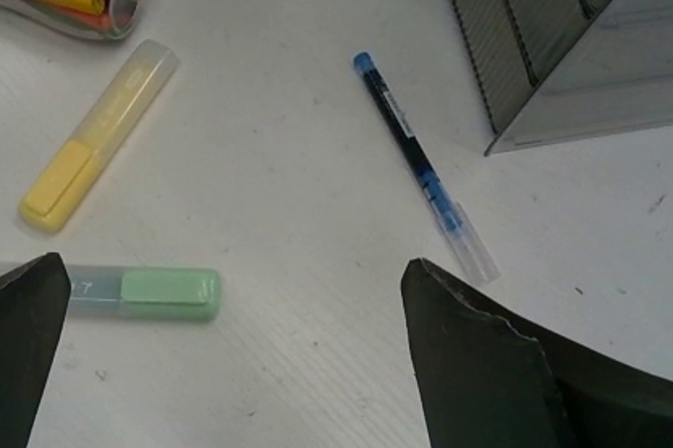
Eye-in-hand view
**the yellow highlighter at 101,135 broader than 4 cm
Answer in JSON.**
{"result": false}

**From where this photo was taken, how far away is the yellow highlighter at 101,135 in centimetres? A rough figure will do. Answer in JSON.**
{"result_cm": 32}

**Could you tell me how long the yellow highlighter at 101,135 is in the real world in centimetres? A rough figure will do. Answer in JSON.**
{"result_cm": 12}

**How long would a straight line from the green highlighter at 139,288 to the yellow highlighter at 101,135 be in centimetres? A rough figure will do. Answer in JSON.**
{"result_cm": 8}

